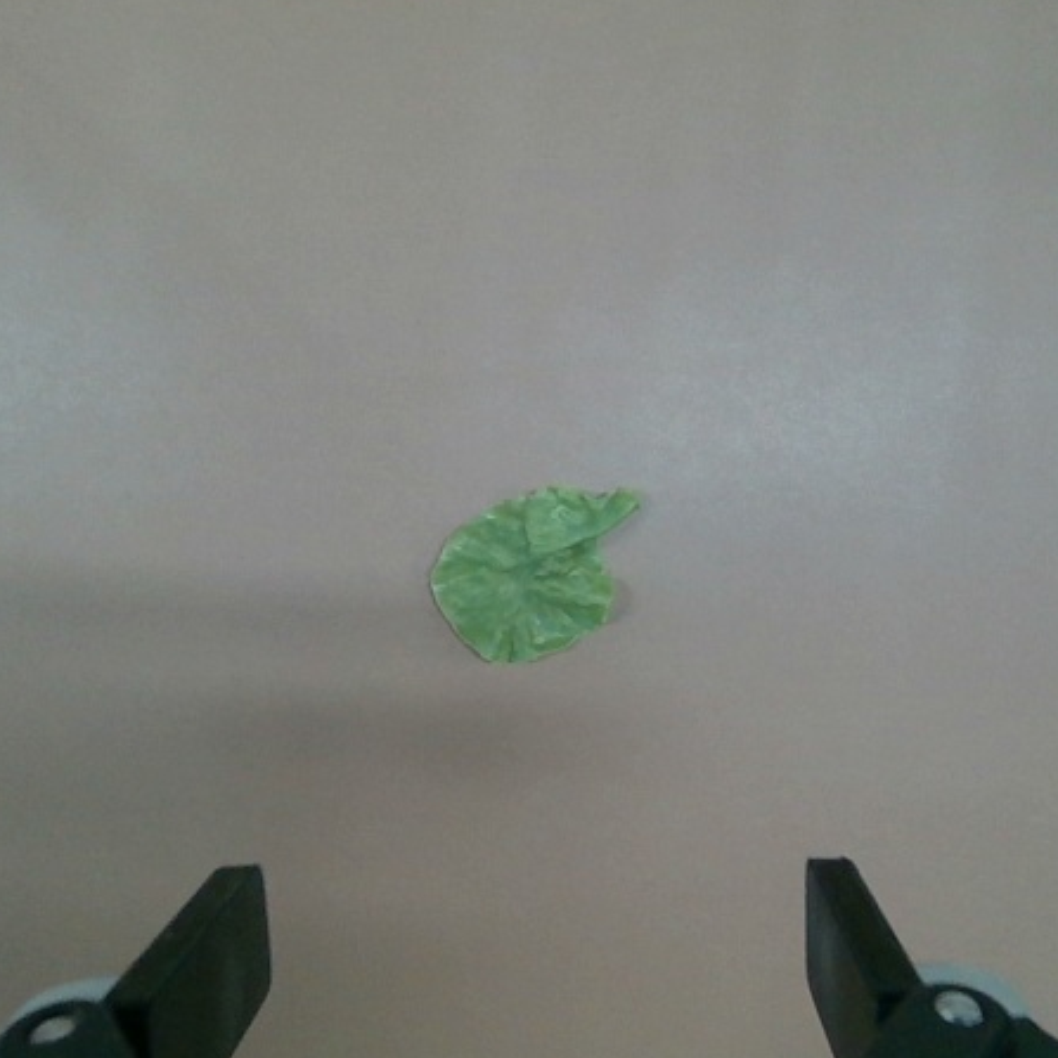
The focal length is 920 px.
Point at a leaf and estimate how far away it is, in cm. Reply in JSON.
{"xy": [524, 585], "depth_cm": 59.8}
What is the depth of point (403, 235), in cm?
58.7
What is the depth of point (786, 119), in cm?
57.7
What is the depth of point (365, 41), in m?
0.579
